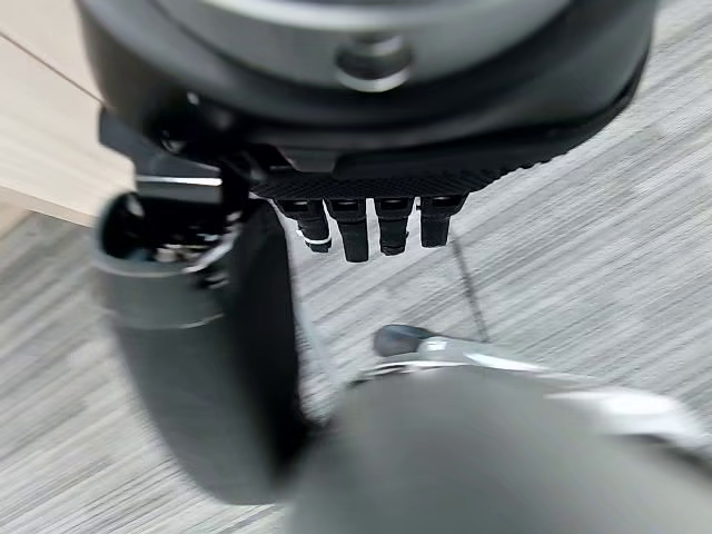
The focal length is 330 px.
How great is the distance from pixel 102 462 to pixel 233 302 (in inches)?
34.77

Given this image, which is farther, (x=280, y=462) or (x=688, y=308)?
(x=688, y=308)

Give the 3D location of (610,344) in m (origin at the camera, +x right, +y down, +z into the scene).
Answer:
(0.424, 0.109, 0.560)

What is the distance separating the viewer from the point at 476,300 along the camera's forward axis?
1.971 feet

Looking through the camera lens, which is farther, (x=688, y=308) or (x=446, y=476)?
(x=688, y=308)

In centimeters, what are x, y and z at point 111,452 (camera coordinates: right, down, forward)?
(-49.6, 35.5, 68.9)

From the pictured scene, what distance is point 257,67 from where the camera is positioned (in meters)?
0.044

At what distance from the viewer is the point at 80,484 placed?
0.703 meters

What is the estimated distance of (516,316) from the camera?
589 mm

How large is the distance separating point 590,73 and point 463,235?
57.4cm

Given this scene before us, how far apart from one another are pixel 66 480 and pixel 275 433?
0.952 metres

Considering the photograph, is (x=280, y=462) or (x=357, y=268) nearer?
(x=280, y=462)

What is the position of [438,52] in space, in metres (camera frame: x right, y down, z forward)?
(0.011, -0.029, 0.044)

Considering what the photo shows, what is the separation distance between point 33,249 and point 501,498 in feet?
3.474

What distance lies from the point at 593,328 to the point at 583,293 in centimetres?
6.1

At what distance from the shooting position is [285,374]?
81 millimetres

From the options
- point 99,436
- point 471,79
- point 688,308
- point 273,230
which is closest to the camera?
point 471,79

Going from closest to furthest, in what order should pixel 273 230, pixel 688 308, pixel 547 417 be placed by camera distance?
pixel 273 230
pixel 547 417
pixel 688 308

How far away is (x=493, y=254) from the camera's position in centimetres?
60.0

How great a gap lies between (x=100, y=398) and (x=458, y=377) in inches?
33.18

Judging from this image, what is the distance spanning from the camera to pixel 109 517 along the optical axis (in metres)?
0.682

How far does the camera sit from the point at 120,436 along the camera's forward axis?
68.5 centimetres

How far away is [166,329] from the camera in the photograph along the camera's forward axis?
62 mm
